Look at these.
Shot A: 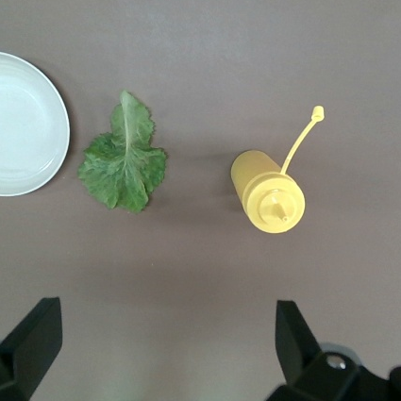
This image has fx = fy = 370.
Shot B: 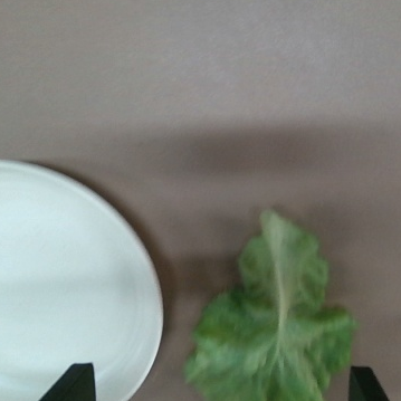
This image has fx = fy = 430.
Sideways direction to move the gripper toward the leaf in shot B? Right
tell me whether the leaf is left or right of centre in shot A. Left
